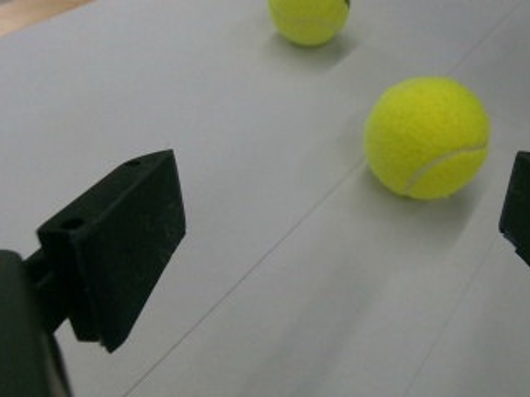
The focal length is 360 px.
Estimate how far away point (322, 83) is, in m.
0.278
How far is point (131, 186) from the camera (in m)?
0.074
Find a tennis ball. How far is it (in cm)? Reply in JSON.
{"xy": [426, 134], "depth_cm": 17.1}
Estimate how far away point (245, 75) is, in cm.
27.8
